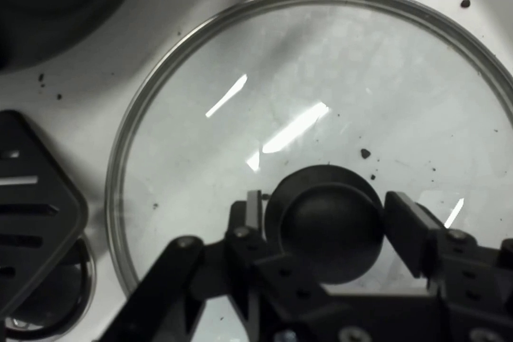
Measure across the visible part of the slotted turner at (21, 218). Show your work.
Actual span ≈ 11.4 cm
Opposite edges: (21, 115), (21, 304)
Apparent span = 304 - 115 = 189 px
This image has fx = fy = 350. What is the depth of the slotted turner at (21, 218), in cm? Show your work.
Distance = focal length * actual span / apparent span = 350 * 11.4 / 189 = 21.1 cm
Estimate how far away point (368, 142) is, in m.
0.212
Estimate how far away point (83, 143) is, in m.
0.227
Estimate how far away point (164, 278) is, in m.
0.100
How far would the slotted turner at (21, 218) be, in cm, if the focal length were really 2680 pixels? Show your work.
Distance = focal length * actual span / apparent span = 2680 * 11.4 / 189 = 161.7 cm
